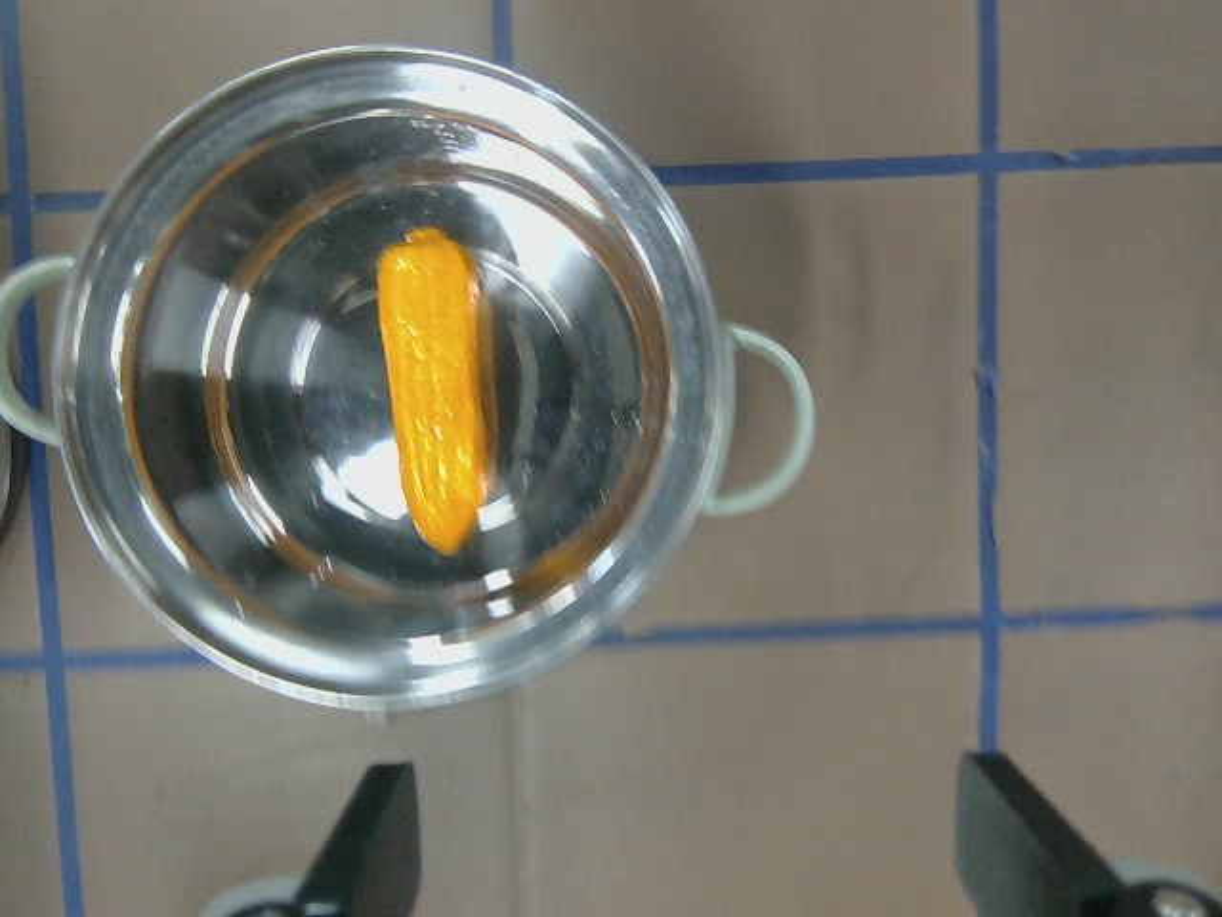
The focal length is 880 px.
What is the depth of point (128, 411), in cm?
32.6
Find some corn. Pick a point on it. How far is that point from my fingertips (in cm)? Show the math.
Where the fingertips would meet: pixel (682, 784), depth ≈ 16.0 cm
Corn: pixel (426, 272), depth ≈ 36.0 cm
Ahead = object depth − fingertip depth = 36.0 − 16.0 = 20.0 cm
Right of the fingertips ≈ -9.1 cm
Down from the fingertips ≈ -13.4 cm
Total distance = √(ahead² + right² + down²) = √(20.0² + (-9.1)² + (-13.4)²) = 25.7 cm
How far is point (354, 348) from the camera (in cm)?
40.5
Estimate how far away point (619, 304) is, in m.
0.375
